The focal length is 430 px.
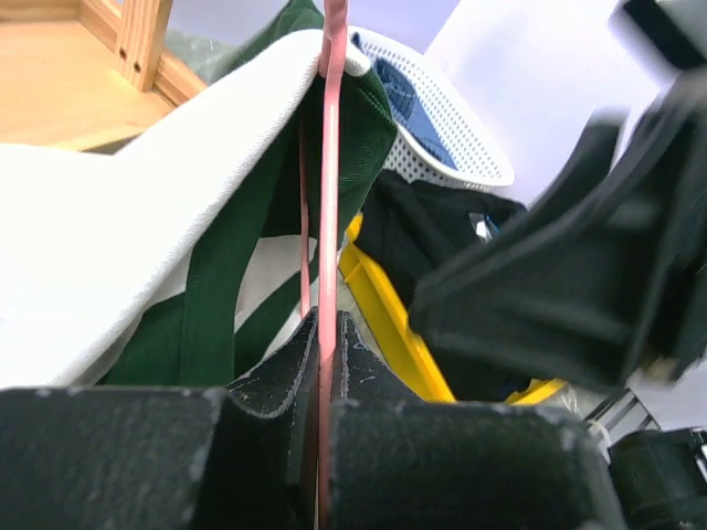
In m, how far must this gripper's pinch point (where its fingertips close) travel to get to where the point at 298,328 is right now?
0.030

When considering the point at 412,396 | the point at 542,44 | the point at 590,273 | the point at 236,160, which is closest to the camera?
the point at 412,396

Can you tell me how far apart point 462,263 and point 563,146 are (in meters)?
0.618

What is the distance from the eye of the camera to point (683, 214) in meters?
0.133

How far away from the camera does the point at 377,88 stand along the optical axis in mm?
137

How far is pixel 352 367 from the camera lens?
9.2 cm

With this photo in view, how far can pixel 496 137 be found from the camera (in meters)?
0.778

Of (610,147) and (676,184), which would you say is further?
(610,147)

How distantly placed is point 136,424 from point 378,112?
0.130m

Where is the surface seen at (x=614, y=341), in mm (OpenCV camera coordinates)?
(94, 26, 153)

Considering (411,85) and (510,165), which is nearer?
(411,85)

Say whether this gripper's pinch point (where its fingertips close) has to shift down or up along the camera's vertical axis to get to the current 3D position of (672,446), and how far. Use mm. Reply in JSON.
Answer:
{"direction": "down", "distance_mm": 135}

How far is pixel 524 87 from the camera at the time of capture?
2.399 feet

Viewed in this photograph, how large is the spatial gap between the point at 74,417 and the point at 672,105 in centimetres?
16.8

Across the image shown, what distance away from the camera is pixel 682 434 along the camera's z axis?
1.205 ft

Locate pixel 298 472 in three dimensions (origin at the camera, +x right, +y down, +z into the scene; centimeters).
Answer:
(-0.8, 2.9, 6.2)

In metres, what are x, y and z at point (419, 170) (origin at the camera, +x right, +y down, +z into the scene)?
(0.094, -0.136, 0.604)

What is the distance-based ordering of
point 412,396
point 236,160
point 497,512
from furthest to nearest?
point 236,160 > point 412,396 > point 497,512

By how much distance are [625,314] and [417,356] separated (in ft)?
0.841

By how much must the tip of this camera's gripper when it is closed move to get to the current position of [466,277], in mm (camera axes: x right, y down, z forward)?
(52, -14, 23)

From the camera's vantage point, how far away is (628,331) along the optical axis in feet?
0.486

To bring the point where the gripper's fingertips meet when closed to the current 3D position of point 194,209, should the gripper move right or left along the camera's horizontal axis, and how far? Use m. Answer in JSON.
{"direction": "left", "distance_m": 0.038}

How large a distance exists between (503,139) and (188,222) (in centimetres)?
75.3

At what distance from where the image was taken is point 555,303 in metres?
0.161

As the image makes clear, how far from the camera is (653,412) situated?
0.646 metres

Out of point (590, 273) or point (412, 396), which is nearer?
point (412, 396)

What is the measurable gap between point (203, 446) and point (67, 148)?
0.387 meters
